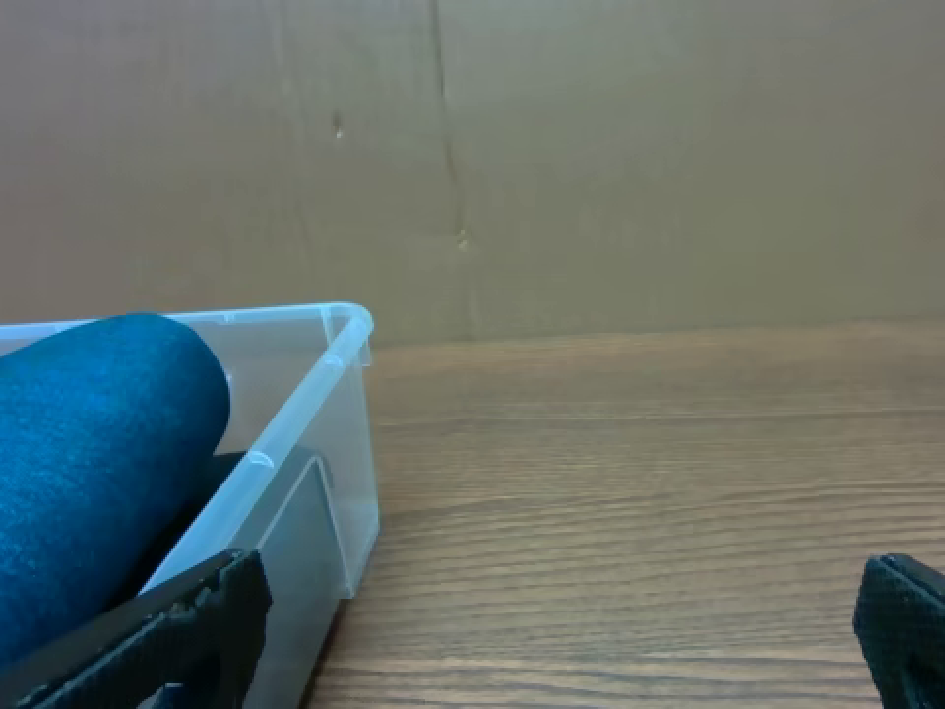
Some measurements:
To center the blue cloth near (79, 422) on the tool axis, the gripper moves 17.5 cm to the left and 4.7 cm down.
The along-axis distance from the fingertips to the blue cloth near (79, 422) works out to 12.5 cm.
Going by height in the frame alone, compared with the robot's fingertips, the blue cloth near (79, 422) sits higher.
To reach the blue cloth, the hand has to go left.
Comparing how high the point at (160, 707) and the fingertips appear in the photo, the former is lower.
